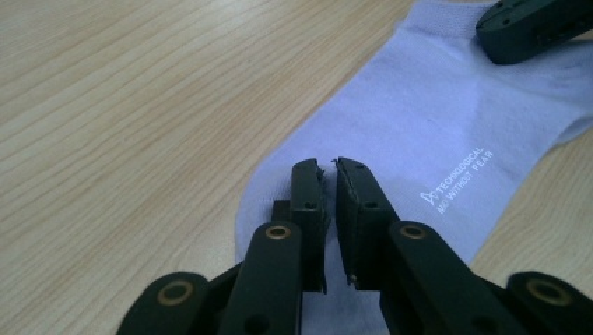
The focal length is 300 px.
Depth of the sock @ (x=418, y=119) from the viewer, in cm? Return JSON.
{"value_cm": 12.5}
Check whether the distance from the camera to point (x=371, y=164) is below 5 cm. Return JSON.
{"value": false}
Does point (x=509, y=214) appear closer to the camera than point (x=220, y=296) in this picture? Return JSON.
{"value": false}
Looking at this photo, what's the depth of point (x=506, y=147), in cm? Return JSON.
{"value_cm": 11.8}
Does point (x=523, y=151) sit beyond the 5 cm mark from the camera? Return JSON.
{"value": true}
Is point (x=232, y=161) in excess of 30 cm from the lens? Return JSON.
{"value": false}
